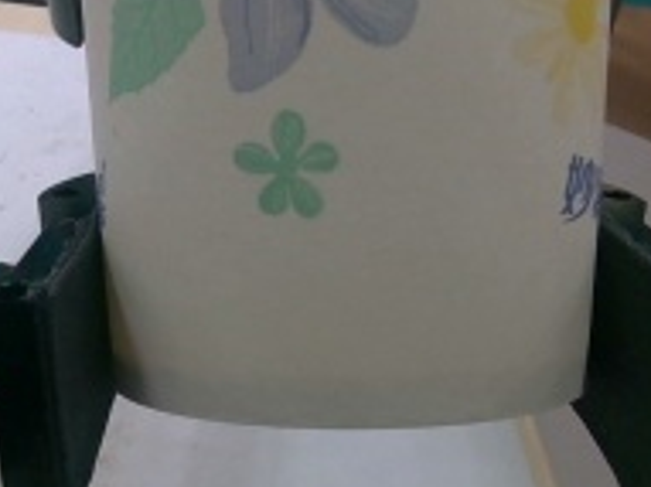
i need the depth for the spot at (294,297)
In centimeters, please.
roughly 6.8 centimeters
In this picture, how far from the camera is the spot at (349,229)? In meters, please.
roughly 0.065 meters
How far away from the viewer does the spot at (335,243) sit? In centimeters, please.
roughly 6.6 centimeters
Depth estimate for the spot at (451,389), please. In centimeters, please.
roughly 7.1 centimeters
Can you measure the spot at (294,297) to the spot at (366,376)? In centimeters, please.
roughly 1.0 centimeters
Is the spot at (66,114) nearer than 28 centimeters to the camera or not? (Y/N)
N
